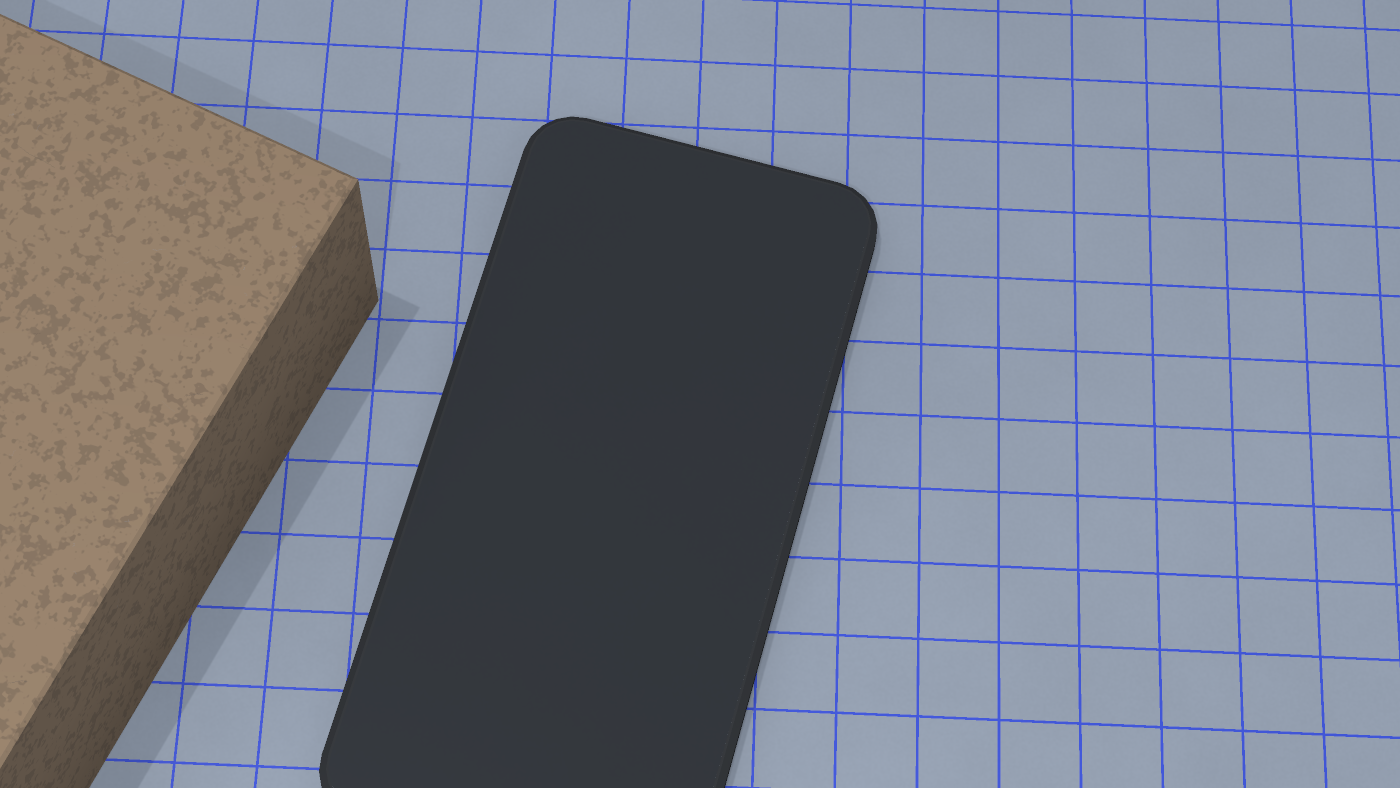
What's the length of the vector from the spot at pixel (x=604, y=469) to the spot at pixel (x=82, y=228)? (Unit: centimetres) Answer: ~11.5 cm
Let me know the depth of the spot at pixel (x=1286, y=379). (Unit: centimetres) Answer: ~63.5 cm
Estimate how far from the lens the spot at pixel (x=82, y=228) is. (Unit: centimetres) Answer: ~57.7 cm
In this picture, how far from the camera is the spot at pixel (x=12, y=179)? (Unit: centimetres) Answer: ~58.0 cm
